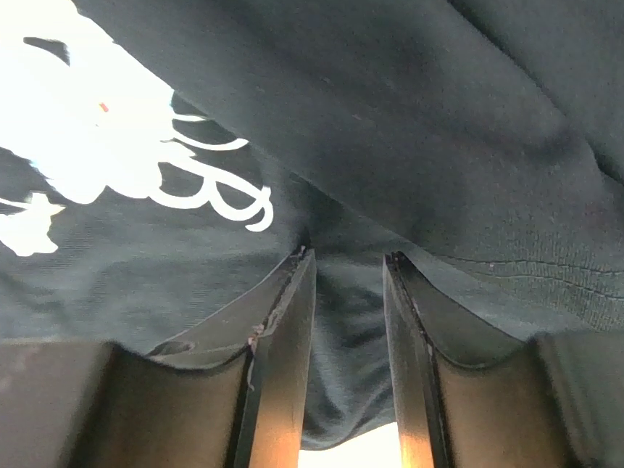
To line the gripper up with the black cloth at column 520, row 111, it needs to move 1.9 in to the right.
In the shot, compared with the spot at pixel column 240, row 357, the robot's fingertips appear higher.
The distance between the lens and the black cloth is 5.1 in.
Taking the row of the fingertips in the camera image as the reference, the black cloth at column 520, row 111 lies above it.
